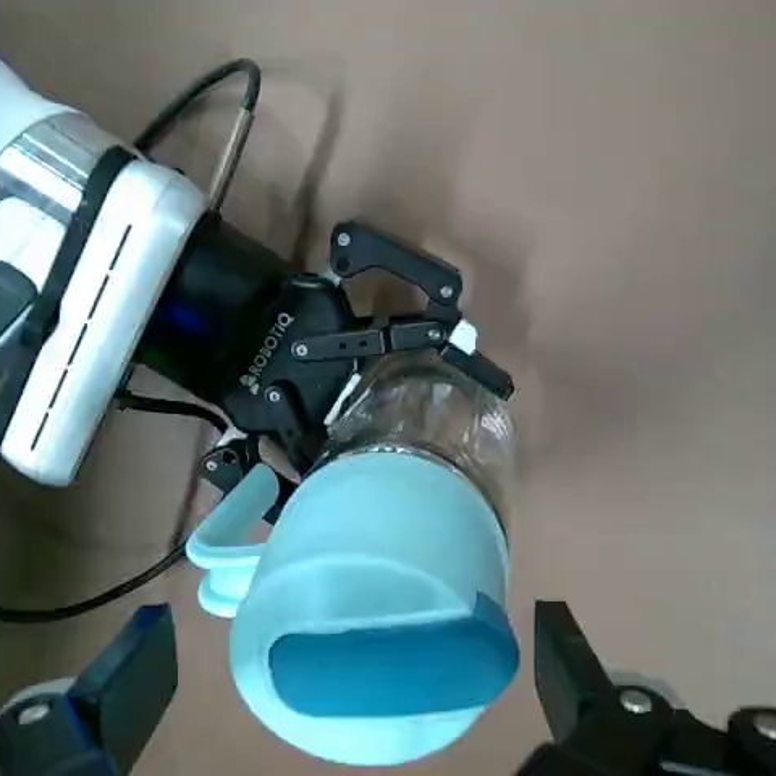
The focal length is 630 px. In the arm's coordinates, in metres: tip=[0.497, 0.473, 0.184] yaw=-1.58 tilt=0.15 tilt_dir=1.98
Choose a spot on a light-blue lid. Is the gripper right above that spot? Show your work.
Light-blue lid: pixel (367, 623)
Going straight down, the gripper lands at: (359, 609)
Offset right in the picture ≈ 0.008 m
Offset up in the picture ≈ 0.012 m, after correcting for the viewing angle (in raw pixels, the point is below the landing spot)
Picture right, in the arm's axes = (cos(yaw), sin(yaw)) = (cos(-1.58), sin(-1.58)) = (-0.009, -1.000)
Picture up, in the arm's axes = (-sin(yaw), cos(yaw)) = (1.000, -0.009)
Move = offset right * picture right + offset up * picture up = 0.008 * (-0.009, -1.000) + 0.012 * (1.000, -0.009) = (0.012, -0.008) m
New position = tip + move = (0.497, 0.473) + (0.012, -0.008) = (0.509, 0.465) m
Length of the move = sqrt(0.012^2 + (-0.008)^2) = 0.014 m
Lined up (within 0.02 m)? 0.014 < 0.02, so yes
